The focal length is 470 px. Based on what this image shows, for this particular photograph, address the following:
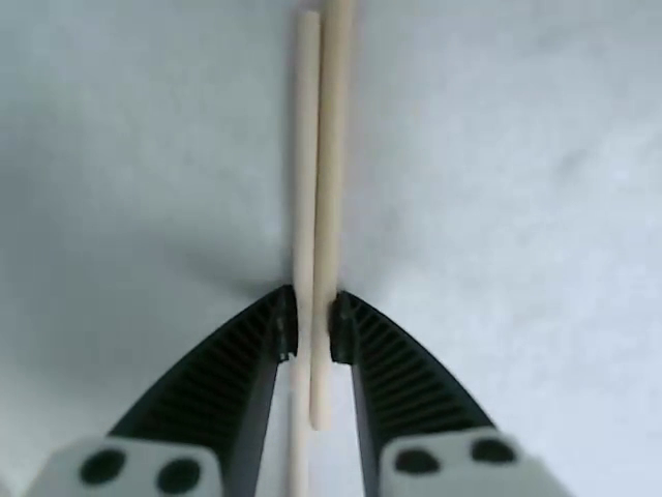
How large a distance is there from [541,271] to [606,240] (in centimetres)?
2.0

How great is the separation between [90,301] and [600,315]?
0.521 ft

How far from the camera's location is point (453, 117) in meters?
0.124

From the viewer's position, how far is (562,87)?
12.1 cm

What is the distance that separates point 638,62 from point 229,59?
104 millimetres

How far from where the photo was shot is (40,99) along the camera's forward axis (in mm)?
121

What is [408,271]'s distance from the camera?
14.2cm

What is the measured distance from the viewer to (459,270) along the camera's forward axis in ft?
0.464

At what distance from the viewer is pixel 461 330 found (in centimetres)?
14.9

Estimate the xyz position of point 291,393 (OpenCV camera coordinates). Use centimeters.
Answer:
(-1.6, 4.8, 15.6)

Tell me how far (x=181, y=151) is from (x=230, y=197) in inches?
0.69

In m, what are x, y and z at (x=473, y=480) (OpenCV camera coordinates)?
(0.020, 0.036, 0.072)

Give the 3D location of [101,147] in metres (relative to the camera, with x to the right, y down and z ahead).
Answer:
(-0.065, -0.028, 0.127)

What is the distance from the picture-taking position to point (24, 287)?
0.143 metres

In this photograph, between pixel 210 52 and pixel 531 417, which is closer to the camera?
pixel 210 52

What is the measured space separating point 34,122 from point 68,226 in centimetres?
3.0

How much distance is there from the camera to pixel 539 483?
0.072m

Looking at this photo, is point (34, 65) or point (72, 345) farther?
point (72, 345)

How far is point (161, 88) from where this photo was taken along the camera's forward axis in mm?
121

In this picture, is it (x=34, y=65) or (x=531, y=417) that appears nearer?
(x=34, y=65)

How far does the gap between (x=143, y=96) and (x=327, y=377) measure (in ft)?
0.321
